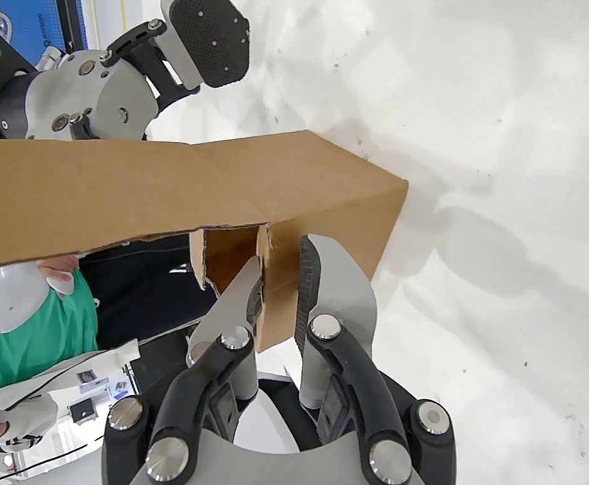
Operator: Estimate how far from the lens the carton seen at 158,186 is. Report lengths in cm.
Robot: Approx. 10.5 cm.
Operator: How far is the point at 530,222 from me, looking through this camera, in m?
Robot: Approx. 0.108 m.
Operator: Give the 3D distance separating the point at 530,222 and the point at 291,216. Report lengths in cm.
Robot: Approx. 8.8 cm.
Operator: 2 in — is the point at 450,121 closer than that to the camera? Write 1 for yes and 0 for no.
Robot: 0
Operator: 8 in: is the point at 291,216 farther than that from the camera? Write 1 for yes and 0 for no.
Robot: 0
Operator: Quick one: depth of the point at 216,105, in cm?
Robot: Approx. 29.4 cm.
